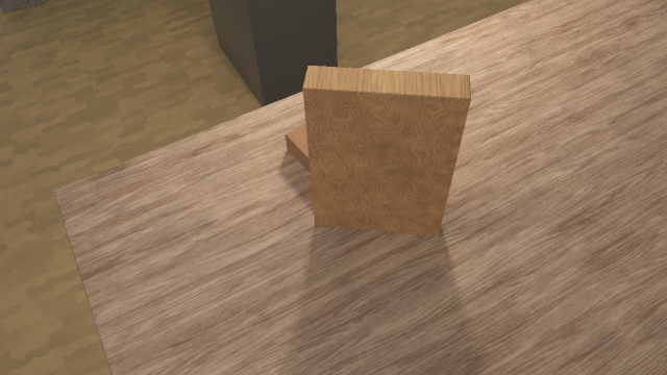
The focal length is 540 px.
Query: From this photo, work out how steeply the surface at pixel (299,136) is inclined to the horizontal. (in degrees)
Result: 0
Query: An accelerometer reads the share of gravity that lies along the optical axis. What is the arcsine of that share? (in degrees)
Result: 52
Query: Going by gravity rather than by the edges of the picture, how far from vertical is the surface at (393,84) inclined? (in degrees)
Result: 90
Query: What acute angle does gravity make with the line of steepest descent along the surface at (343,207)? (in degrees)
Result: 0
